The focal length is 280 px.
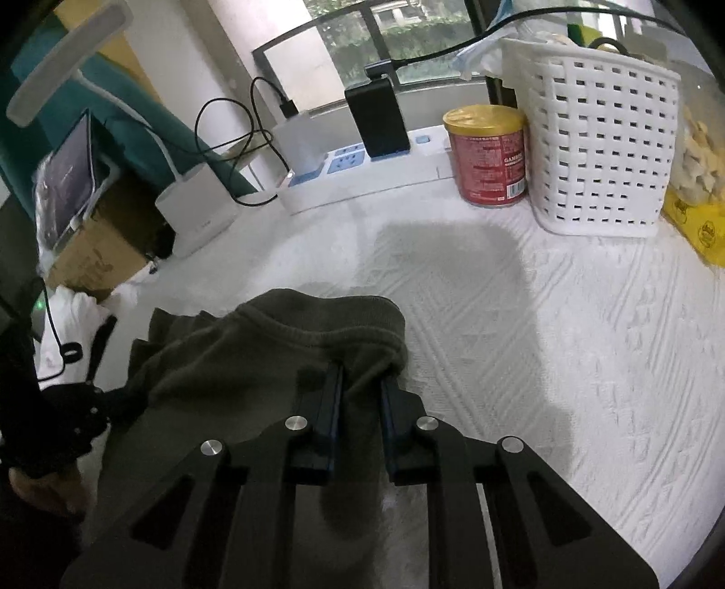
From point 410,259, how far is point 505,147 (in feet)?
0.31

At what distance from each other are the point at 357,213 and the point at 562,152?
6.23 inches

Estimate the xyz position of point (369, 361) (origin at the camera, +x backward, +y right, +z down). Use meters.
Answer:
(-0.112, 0.004, 0.026)

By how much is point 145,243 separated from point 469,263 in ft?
1.46

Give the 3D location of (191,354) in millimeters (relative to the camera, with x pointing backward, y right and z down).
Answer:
(-160, -111, 38)

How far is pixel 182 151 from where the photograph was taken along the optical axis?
263 millimetres

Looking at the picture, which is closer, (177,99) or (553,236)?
(553,236)

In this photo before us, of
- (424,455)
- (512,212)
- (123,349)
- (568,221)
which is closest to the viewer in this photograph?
(424,455)

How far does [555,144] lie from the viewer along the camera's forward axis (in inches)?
3.85

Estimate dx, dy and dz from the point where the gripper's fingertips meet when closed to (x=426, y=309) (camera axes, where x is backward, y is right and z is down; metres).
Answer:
(-0.014, 0.034, -0.030)

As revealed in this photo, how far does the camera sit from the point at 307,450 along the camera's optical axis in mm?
69

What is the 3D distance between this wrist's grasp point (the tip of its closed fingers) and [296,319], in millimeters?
42

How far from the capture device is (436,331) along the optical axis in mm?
132

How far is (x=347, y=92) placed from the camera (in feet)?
0.57

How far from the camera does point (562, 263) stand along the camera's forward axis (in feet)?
0.41

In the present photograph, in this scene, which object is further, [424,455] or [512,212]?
[512,212]

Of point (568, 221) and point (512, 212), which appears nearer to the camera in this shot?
point (568, 221)

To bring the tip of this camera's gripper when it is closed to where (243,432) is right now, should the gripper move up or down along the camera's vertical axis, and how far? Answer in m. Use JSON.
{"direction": "down", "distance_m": 0.033}

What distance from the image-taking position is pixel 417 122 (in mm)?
1300

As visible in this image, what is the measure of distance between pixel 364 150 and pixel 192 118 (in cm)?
150.7

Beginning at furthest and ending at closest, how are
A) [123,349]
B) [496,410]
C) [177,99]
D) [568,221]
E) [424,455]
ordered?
[177,99] → [123,349] → [568,221] → [496,410] → [424,455]

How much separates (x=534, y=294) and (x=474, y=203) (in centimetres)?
8.6

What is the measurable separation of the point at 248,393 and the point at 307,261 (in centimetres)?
10.5

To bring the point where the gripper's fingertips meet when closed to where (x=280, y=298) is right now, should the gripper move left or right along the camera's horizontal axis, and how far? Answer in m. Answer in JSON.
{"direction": "left", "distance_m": 0.042}

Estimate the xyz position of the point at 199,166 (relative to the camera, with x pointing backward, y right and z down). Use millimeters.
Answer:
(-286, -202, -165)

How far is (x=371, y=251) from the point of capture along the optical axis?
0.606 feet

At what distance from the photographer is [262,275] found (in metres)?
0.21
